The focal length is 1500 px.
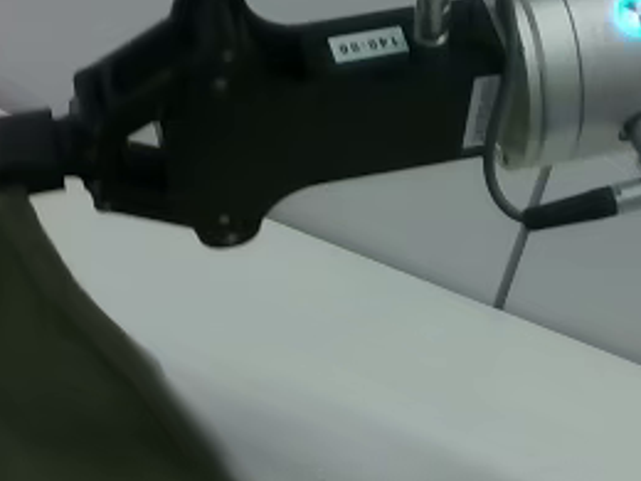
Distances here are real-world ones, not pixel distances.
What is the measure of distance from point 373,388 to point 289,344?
0.159ft

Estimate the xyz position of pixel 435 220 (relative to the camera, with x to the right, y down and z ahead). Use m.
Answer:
(0.067, -0.011, 0.879)

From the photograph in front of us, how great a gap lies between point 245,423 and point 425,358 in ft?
0.569

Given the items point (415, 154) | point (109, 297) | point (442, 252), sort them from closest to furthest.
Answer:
1. point (415, 154)
2. point (109, 297)
3. point (442, 252)

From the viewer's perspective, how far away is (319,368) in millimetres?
669

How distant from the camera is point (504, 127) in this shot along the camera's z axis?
16.96 inches

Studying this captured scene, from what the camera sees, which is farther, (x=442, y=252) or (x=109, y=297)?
(x=442, y=252)

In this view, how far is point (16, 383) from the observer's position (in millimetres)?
527

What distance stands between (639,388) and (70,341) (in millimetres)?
354

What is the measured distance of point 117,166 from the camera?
440 millimetres

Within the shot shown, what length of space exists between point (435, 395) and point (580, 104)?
0.287 m

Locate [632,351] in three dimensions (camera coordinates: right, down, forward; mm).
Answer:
(174, 62, 845)

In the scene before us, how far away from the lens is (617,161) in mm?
831

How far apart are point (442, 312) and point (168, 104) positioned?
42.0 cm

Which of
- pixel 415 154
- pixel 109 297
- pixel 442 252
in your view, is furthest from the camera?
pixel 442 252

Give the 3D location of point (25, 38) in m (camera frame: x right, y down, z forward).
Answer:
(-0.189, -0.130, 0.963)

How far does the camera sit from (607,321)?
84.9 cm

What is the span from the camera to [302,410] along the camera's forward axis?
61.3cm

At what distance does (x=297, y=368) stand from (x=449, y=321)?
172mm

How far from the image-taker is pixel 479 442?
0.640 m

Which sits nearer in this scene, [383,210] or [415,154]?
[415,154]

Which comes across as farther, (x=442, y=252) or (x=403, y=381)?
(x=442, y=252)

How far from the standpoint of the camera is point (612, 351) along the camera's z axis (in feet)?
2.786
